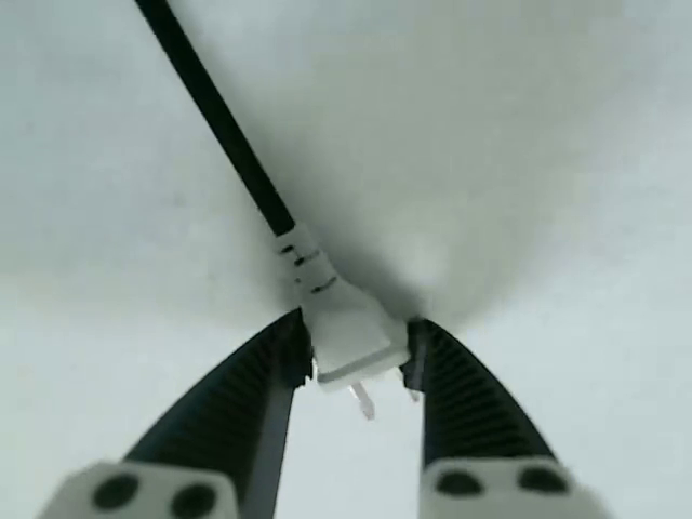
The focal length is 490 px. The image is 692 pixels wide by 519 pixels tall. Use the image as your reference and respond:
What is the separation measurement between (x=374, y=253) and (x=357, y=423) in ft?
0.185

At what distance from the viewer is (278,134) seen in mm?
100

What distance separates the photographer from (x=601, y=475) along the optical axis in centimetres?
15.0

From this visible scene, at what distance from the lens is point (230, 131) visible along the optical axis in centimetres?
10.0

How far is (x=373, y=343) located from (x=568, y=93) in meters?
0.067

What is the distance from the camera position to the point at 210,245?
0.369 ft

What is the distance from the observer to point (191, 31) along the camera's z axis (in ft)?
0.300

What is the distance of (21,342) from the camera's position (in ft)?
0.418

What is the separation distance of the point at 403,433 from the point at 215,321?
0.208 feet

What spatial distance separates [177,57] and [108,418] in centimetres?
10.2

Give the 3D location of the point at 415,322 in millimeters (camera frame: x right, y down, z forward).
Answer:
(19, 18, 122)

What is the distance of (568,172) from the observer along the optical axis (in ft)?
0.338

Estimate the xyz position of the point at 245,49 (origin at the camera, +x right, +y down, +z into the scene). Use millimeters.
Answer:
(-18, -38, 92)

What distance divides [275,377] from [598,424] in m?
0.096

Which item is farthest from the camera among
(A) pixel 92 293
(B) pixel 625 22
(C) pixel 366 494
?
(C) pixel 366 494

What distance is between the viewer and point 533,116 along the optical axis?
97 mm

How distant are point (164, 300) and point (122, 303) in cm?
1.0

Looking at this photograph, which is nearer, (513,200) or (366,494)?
(513,200)

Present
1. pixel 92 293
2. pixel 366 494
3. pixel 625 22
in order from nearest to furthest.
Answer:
1. pixel 625 22
2. pixel 92 293
3. pixel 366 494

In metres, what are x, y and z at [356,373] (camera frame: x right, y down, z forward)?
(0.004, 0.029, 0.116)

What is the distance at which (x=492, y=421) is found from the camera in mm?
89

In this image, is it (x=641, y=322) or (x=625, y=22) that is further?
(x=641, y=322)

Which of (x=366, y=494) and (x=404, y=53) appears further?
(x=366, y=494)
